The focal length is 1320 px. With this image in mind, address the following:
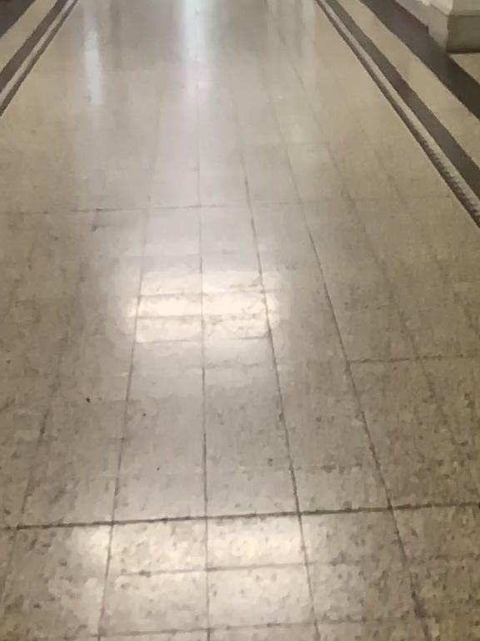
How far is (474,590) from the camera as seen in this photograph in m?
2.63

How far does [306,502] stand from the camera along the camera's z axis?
2978mm

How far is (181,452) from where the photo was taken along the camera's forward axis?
3214mm

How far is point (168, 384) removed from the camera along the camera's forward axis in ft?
11.8

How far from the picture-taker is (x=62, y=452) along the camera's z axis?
3226mm

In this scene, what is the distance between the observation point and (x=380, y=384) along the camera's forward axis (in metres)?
3.56

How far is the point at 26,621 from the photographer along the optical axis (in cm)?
258
